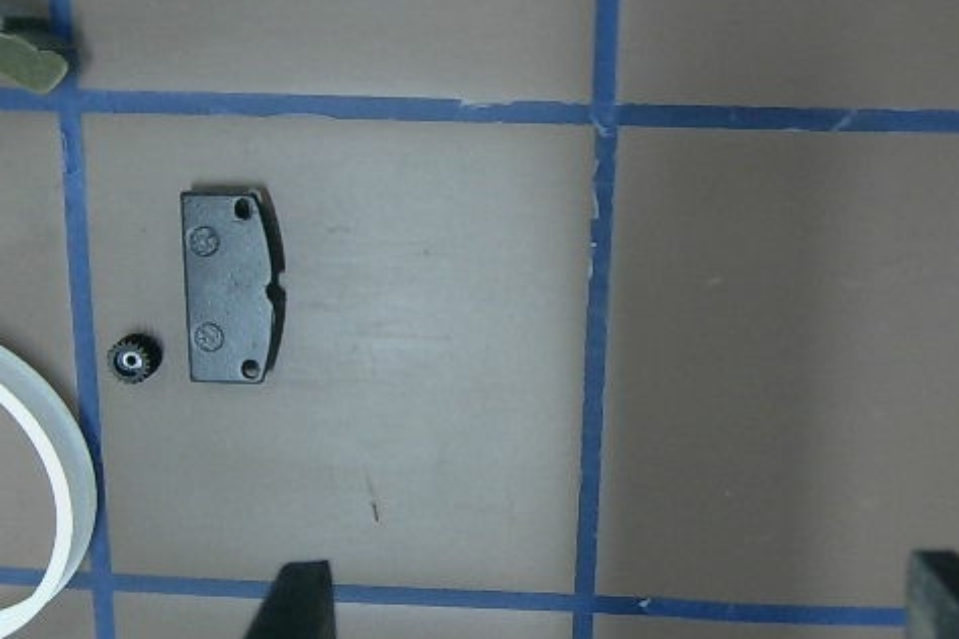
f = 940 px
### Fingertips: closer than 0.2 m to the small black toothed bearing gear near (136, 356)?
nope

